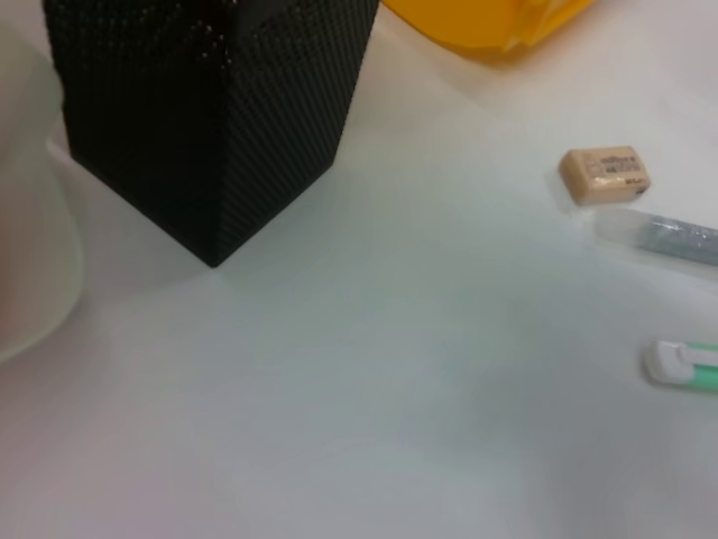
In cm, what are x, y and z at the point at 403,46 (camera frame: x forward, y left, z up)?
(32.7, -2.5, 10.8)

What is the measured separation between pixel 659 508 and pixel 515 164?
148 mm

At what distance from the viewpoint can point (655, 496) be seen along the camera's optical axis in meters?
0.233

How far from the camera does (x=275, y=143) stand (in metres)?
0.216

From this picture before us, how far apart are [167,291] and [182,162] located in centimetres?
5.1

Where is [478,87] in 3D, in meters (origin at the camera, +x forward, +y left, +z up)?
(0.323, -0.060, 0.088)

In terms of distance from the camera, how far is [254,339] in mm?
233

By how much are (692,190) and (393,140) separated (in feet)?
0.460

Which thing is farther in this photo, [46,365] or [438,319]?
[438,319]

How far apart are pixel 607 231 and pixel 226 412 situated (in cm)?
17.4

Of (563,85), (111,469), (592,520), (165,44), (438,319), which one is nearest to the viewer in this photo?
(165,44)

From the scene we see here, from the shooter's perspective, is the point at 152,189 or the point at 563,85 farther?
the point at 563,85

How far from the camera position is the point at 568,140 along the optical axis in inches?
12.43

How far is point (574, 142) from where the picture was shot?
316mm

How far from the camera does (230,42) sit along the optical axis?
0.160m

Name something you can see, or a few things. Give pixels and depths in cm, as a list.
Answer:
- pen holder [213,111]: 18.1 cm

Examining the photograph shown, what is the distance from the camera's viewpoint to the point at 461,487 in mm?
221

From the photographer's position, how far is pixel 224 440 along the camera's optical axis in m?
0.214
